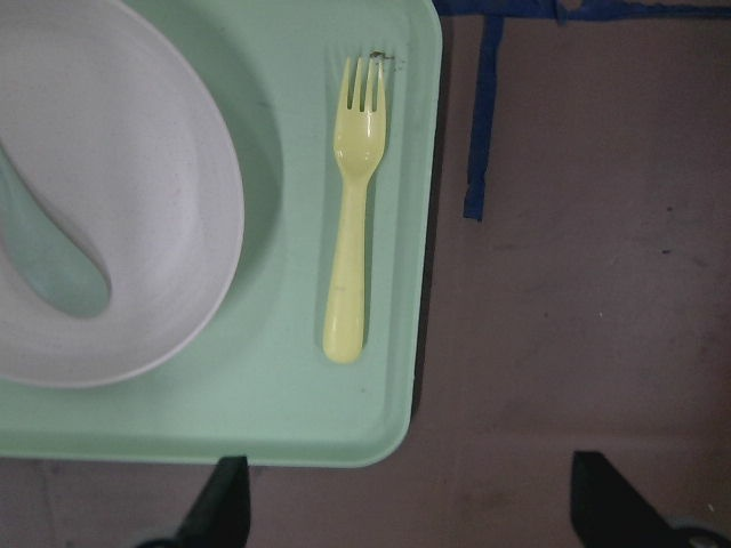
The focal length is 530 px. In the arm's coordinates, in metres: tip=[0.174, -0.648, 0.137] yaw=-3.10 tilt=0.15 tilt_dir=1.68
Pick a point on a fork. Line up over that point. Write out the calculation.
Fork: at (359, 143)
Where the gripper would land: (387, 319)
Gap right in the image ≈ -0.014 m
Gap up in the image ≈ 0.097 m
Image right, in the arm's axes = (cos(yaw), sin(yaw)) = (cos(-3.10), sin(-3.10)) = (-0.999, -0.042)
Image up, in the arm's axes = (-sin(yaw), cos(yaw)) = (0.042, -0.999)
Move = gap right × image right + gap up × image up = -0.014 × (-0.999, -0.042) + 0.097 × (0.042, -0.999) = (0.018, -0.096) m
New position = tip + move = (0.174, -0.648) + (0.018, -0.096) = (0.192, -0.744) m
Distance to move = √(0.018² + (-0.096)²) = 0.098 m
Lined up before moving (within 0.02 m)? 0.098 ≥ 0.02, so no
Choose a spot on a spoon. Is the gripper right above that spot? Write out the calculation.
Spoon: at (49, 262)
Where the gripper would land: (387, 319)
Gap right in the image ≈ -0.178 m
Gap up in the image ≈ 0.037 m
Image right, in the arm's axes = (cos(yaw), sin(yaw)) = (cos(-3.10), sin(-3.10)) = (-0.999, -0.042)
Image up, in the arm's axes = (-sin(yaw), cos(yaw)) = (0.042, -0.999)
Move = gap right × image right + gap up × image up = -0.178 × (-0.999, -0.042) + 0.037 × (0.042, -0.999) = (0.179, -0.029) m
New position = tip + move = (0.174, -0.648) + (0.179, -0.029) = (0.353, -0.677) m
Distance to move = √(0.179² + (-0.029)²) = 0.181 m
Lined up (within 0.02 m)? 0.181 ≥ 0.02, so no
